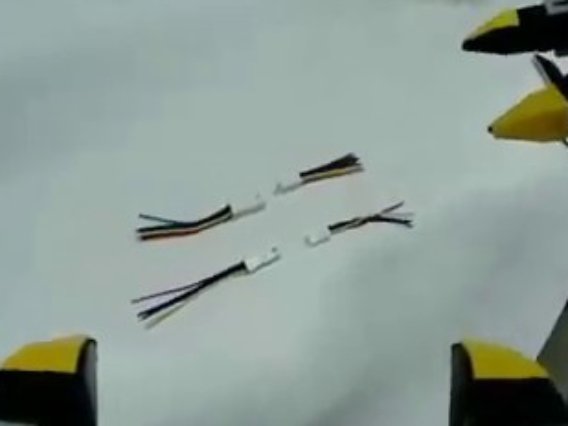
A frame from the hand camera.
Which is the more faraway one, pixel (521, 379) or the round white table at (30, 78)? Answer: The round white table at (30, 78)
Of pixel (276, 195) and pixel (482, 37), which lies nearer to the camera? Answer: Pixel (482, 37)
Between pixel (480, 248) and pixel (484, 355), what's closest to the camera? Answer: Pixel (484, 355)
What depth does the camera see pixel (181, 355) at? Answer: 21.4 centimeters
What's the 3D distance pixel (111, 107) to the round white table at (30, 78)? Answer: 10.2 centimeters
What is the depth value of pixel (111, 107)? Answer: 29.9 centimeters
What's the distance between pixel (482, 37) and pixel (276, 195)? Answer: 19.0 centimeters
